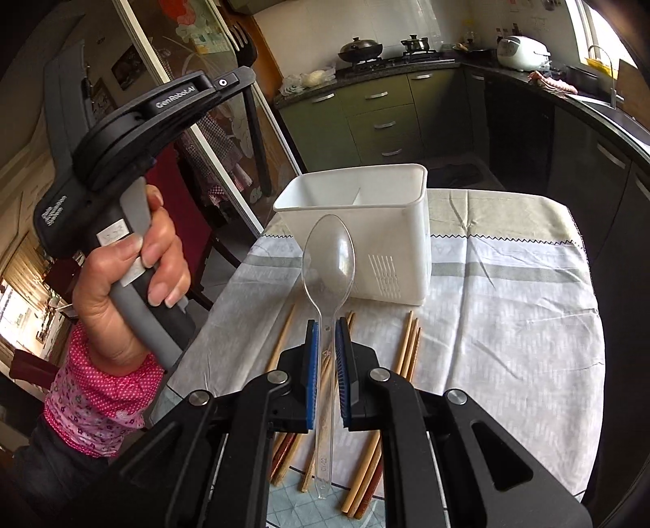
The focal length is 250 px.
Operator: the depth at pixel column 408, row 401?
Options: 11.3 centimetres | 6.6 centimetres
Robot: 6.6 centimetres
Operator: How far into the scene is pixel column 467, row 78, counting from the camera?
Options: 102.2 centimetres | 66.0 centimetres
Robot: 102.2 centimetres
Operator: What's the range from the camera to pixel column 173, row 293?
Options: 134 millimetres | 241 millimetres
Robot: 134 millimetres
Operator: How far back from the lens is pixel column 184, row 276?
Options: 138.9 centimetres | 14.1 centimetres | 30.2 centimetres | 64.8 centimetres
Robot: 14.1 centimetres
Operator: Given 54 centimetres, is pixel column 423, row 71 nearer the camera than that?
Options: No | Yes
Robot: No
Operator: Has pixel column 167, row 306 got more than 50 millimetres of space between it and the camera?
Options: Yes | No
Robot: Yes
